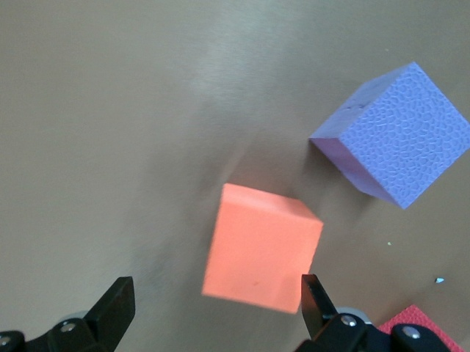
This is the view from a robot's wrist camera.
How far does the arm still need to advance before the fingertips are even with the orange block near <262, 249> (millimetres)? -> Close to 9 mm.
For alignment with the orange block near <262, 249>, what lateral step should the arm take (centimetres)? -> It's 2.6 cm right.
